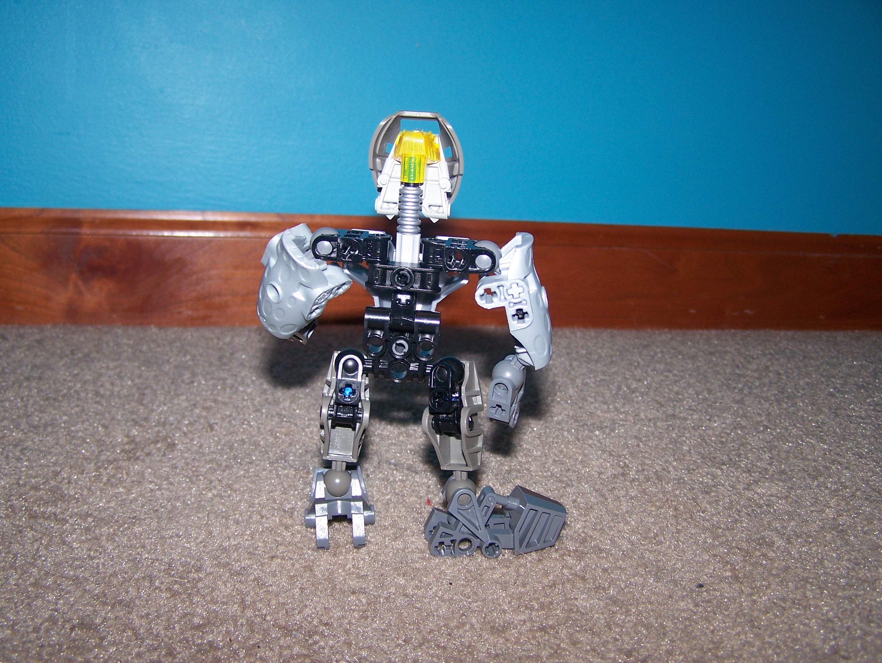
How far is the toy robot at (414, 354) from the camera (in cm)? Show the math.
Edge pixels: (403, 110), (437, 556)
Physical size ≈ 14.7 cm
Apparent size = √((437 − 403)² + (556 − 110)²) = 447 px
Focal length ≈ 970 px
Depth = focal length × physical size / apparent size = 970 × 14.7 / 447 = 31.9 cm
